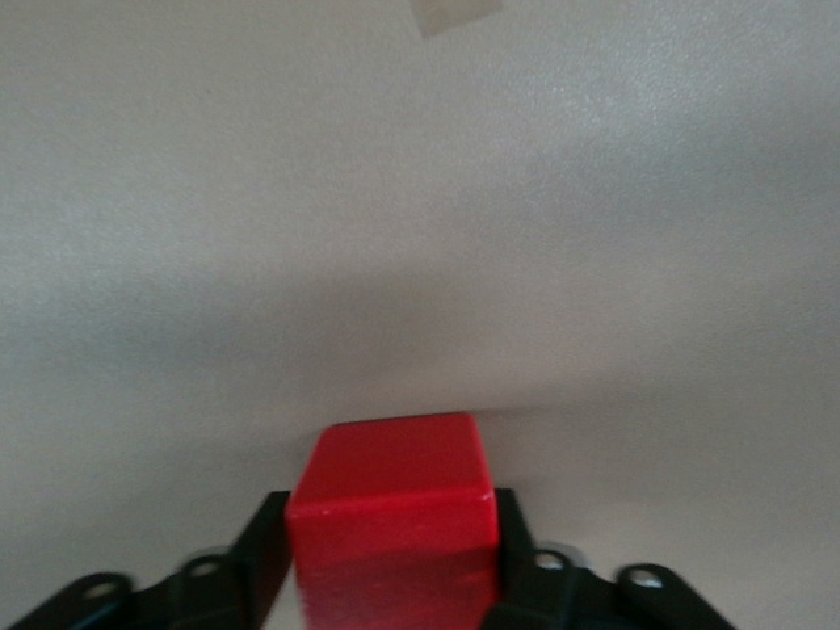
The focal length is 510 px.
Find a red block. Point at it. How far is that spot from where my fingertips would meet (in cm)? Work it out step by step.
Where the fingertips would meet: at (392, 512), depth ≈ 16.4 cm
Red block: at (391, 524), depth ≈ 11.9 cm
Forward = object depth − fingertip depth = 11.9 − 16.4 = -4.5 cm
Right of the fingertips ≈ 0.3 cm
Down from the fingertips ≈ -1.4 cm
Straight-line distance = √(forward² + right² + down²) = √((-4.5)² + 0.3² + (-1.4)²) = 4.7 cm
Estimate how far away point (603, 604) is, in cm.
10.5
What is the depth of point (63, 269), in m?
0.148
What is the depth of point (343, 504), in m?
0.119
